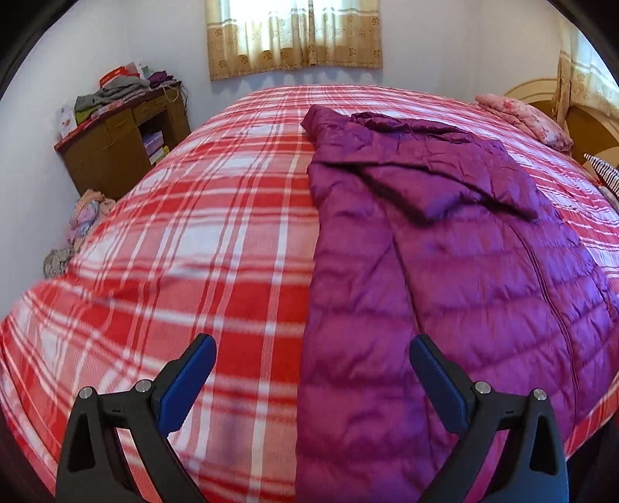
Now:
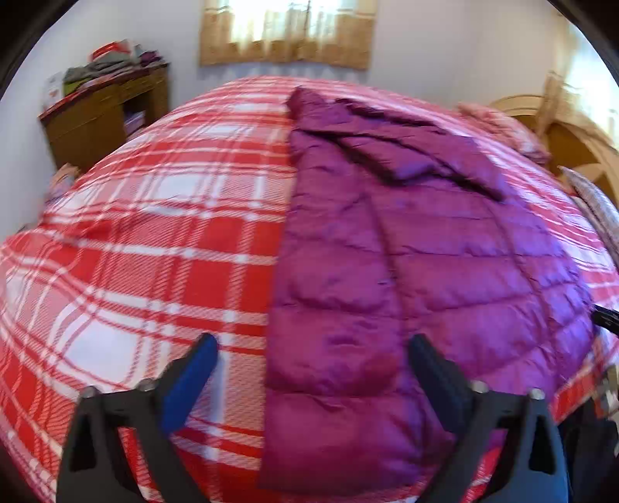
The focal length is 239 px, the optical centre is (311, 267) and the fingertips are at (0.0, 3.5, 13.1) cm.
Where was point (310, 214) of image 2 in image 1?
[336, 280]
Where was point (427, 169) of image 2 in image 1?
[457, 200]
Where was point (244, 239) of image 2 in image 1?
[271, 305]
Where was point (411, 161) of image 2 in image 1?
[440, 193]
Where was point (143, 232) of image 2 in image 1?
[171, 296]
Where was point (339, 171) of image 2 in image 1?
[364, 214]
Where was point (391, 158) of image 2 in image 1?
[420, 193]
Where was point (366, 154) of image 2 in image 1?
[393, 190]
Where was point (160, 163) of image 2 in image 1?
[179, 210]
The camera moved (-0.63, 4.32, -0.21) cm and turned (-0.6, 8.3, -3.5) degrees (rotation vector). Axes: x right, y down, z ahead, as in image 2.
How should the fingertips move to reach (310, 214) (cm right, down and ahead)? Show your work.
In image 1: (336, 280)
Lens distortion: small
Corrected for the turn = (336, 280) rotated by (0.6, -8.3, 3.5) degrees = (301, 278)
Disparity in y = 278 − 214 = 64 px
Pixels from centre = 278 − 267 = 11 px
Depth = (focal length × move down − pixels from centre × move ahead) / disparity = (239 × 4.32 − 11 × (-0.21)) / 64 = (1032.48 − (-2.31)) / 64 = 1034.79 / 64 = 16.2 cm
Right of the camera = (x − centre x) × depth / focal length = (310 − 311) × 16.2 / 239 = -0.1 cm
Down from the camera = (y − centre y) × depth / focal length = (214 − 267) × 16.2 / 239 = -3.6 cm
Offset = (right, down, depth) − fingertips = (-0.1, -3.6, 16.2) − (0.0, 3.5, 13.1) = (-0.1, -7.1, 3.1) cm
Would the fingertips close on that exact spot? no
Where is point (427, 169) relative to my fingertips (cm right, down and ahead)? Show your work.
In image 1: (457, 200)
Lens distortion: too large to triangulate
Estimated depth ≈ 22.3 cm
Right of the camera ≈ 12.6 cm
Down from the camera ≈ -10.6 cm
Offset = (right, down, depth) − fingertips = (12.6, -10.6, 22.3) − (0.0, 3.5, 13.1) = (12.6, -14.1, 9.2) cm
Would the fingertips close on that exact spot? no
